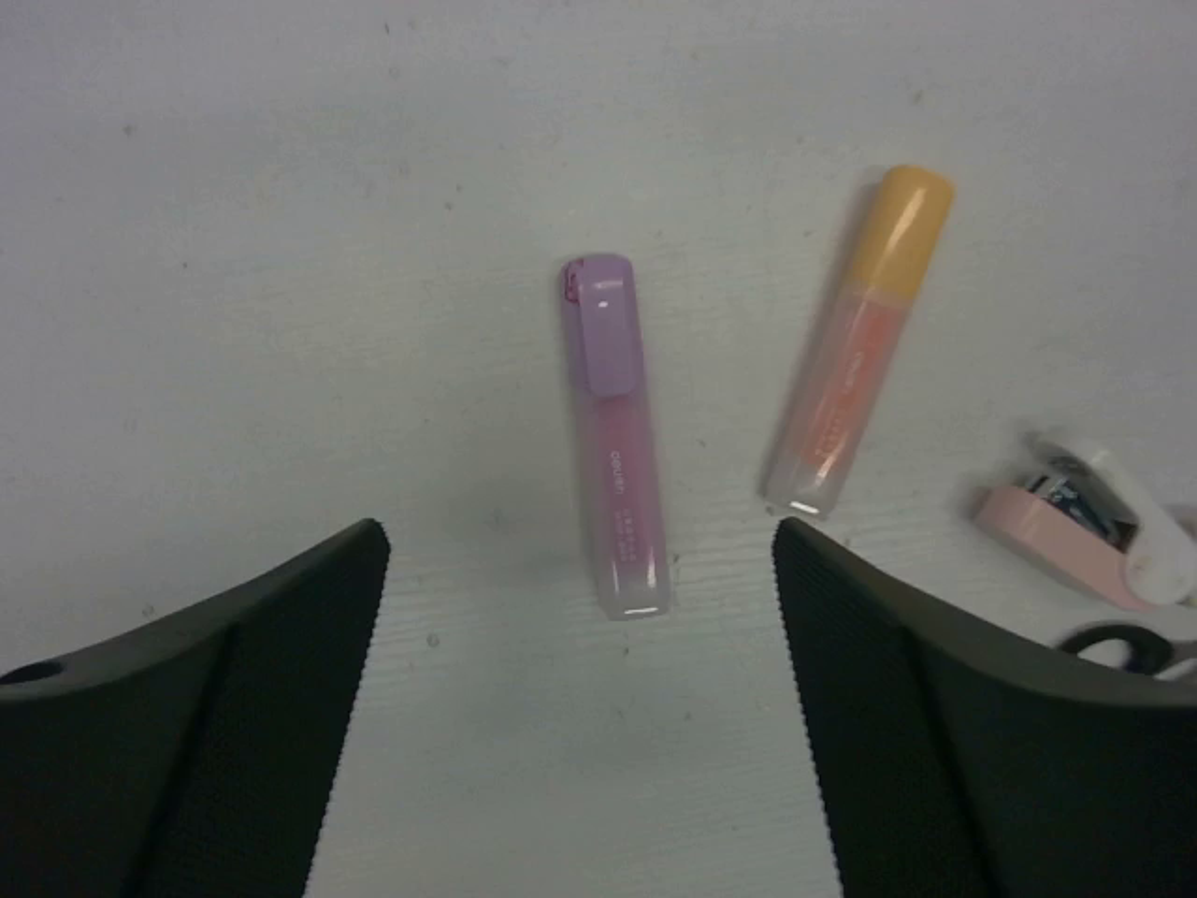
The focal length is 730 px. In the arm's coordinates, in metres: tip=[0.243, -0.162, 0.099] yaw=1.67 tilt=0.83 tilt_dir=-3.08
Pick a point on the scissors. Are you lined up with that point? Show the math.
Scissors: pixel (1153, 653)
Spot straight below the gripper: (569, 524)
Error right in the picture ≈ 0.210 m
Error up in the picture ≈ -0.047 m
Picture right, in the arm's axes = (cos(yaw), sin(yaw)) = (cos(1.67), sin(1.67)) = (-0.099, 0.995)
Picture up, in the arm's axes = (-sin(yaw), cos(yaw)) = (-0.995, -0.099)
Move = error right × picture right + error up × picture up = 0.210 × (-0.099, 0.995) + (-0.047) × (-0.995, -0.099) = (0.026, 0.214) m
Goal = tip + move = (0.243, -0.162) + (0.026, 0.214) = (0.269, 0.052) m
Length of the move = √(0.026² + 0.214²) = 0.216 m
Lined up (within 0.02 m)? 0.216 ≥ 0.02, so no
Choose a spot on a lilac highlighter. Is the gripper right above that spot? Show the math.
Lilac highlighter: pixel (601, 317)
Spot straight below the gripper: (569, 524)
Error right in the picture ≈ 0.009 m
Error up in the picture ≈ 0.067 m
Picture right, in the arm's axes = (cos(yaw), sin(yaw)) = (cos(1.67), sin(1.67)) = (-0.099, 0.995)
Picture up, in the arm's axes = (-sin(yaw), cos(yaw)) = (-0.995, -0.099)
Move = error right × picture right + error up × picture up = 0.009 × (-0.099, 0.995) + 0.067 × (-0.995, -0.099) = (-0.068, 0.002) m
Goal = tip + move = (0.243, -0.162) + (-0.068, 0.002) = (0.175, -0.160) m
Length of the move = √((-0.068)² + 0.002²) = 0.068 m
Lined up (within 0.02 m)? 0.068 ≥ 0.02, so no
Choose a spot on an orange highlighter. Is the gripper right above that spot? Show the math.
Orange highlighter: pixel (833, 403)
Spot straight below the gripper: (569, 524)
Error right in the picture ≈ 0.084 m
Error up in the picture ≈ 0.041 m
Picture right, in the arm's axes = (cos(yaw), sin(yaw)) = (cos(1.67), sin(1.67)) = (-0.099, 0.995)
Picture up, in the arm's axes = (-sin(yaw), cos(yaw)) = (-0.995, -0.099)
Move = error right × picture right + error up × picture up = 0.084 × (-0.099, 0.995) + 0.041 × (-0.995, -0.099) = (-0.049, 0.080) m
Goal = tip + move = (0.243, -0.162) + (-0.049, 0.080) = (0.194, -0.082) m
Length of the move = √((-0.049)² + 0.080²) = 0.094 m
Lined up (within 0.02 m)? 0.094 ≥ 0.02, so no
